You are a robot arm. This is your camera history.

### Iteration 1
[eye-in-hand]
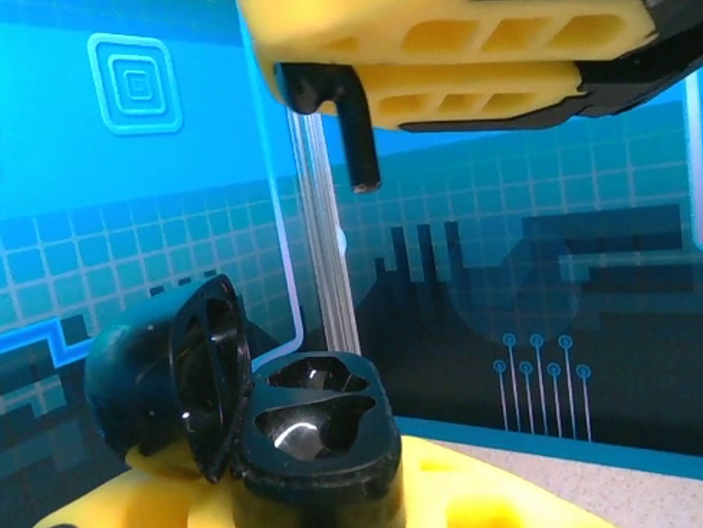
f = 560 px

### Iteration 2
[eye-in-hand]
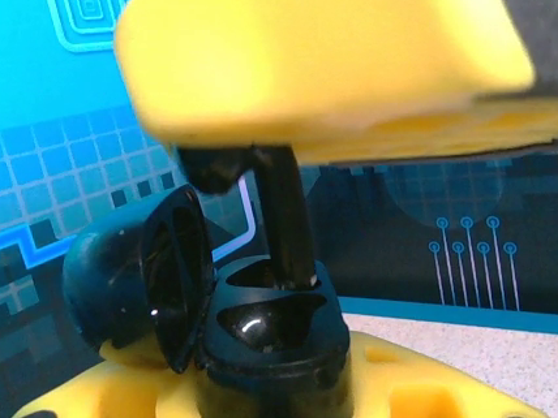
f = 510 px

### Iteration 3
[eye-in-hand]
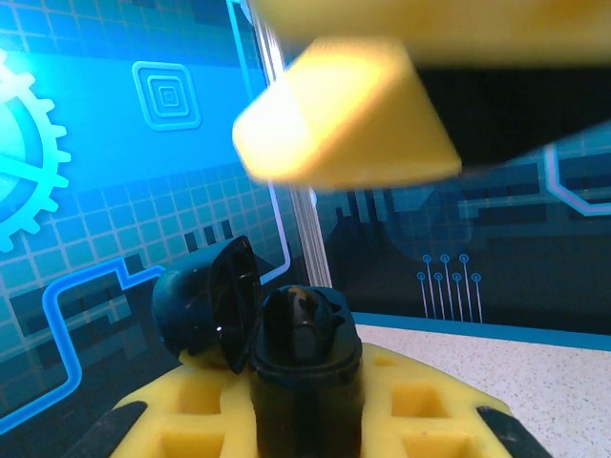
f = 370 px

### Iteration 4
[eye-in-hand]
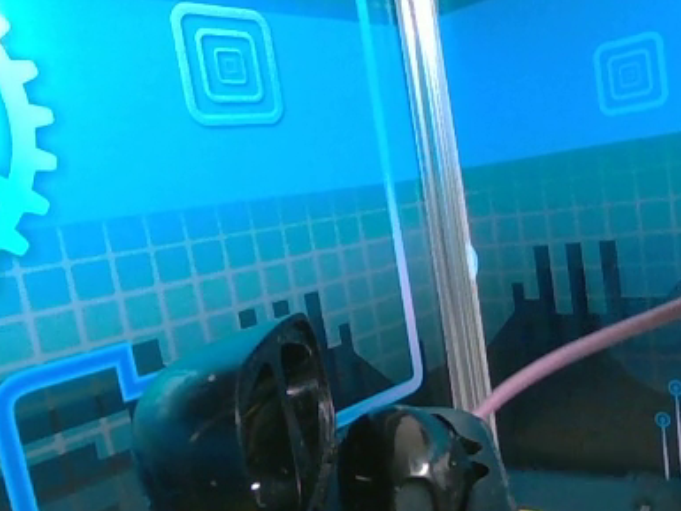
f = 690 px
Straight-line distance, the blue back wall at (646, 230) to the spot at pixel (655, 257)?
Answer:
Around 3.0 centimetres, point to point.
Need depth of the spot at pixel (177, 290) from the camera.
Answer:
Roughly 65.0 centimetres from the viewpoint.
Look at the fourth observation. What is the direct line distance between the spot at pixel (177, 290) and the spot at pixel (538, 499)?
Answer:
Best guess: 51.5 centimetres.
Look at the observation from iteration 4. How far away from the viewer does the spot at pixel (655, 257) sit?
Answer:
Around 71.5 centimetres.
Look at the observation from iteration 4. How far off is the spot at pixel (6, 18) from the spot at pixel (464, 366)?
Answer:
I'd say 62.5 centimetres.
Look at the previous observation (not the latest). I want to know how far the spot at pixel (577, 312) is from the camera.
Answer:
Roughly 62.7 centimetres.
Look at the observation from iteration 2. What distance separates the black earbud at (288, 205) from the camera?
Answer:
Looks like 7.1 centimetres.
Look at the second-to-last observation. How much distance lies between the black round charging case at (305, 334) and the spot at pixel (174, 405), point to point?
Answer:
Somewhere around 2.5 centimetres.
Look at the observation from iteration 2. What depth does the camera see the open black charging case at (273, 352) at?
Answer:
Its depth is about 6.3 centimetres.
